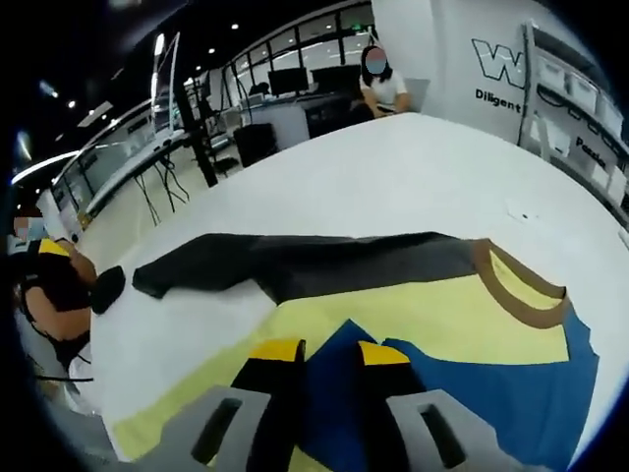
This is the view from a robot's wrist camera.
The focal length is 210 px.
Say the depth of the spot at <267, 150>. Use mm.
The estimated depth of the spot at <267, 150> from the camera is 2136 mm.

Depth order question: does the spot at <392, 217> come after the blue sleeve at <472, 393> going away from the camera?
Yes.

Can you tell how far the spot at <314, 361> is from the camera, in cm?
Relative to the camera, the spot at <314, 361> sits at a depth of 11.2 cm.

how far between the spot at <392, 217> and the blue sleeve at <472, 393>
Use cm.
The spot at <392, 217> and the blue sleeve at <472, 393> are 18.8 cm apart.

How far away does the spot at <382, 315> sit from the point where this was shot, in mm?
The spot at <382, 315> lies at roughly 138 mm from the camera.

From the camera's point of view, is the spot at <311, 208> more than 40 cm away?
No.

